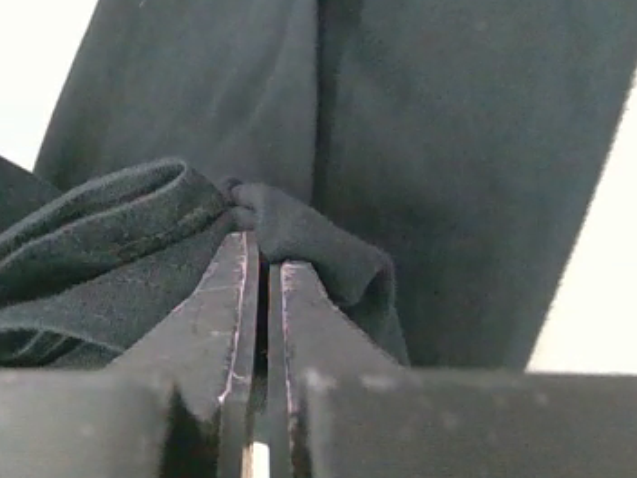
[INFO] camera-nearest of the surface at x=62, y=305 and the surface at x=241, y=323: surface at x=241, y=323
[INFO] deeper of the surface at x=248, y=252 and the surface at x=596, y=15: surface at x=596, y=15
[INFO] the surface at x=286, y=160–the surface at x=536, y=28 distance (centimeters): 9.3
[INFO] straight-line distance the surface at x=241, y=323 to the surface at x=596, y=15 (centimeters): 17.7
[INFO] lens-to-surface at x=286, y=160 distance (centimeters): 24.4
[INFO] the surface at x=503, y=11 distance to camera (centimeters): 23.2
[INFO] camera range to the surface at x=536, y=28 (centimeters): 22.8
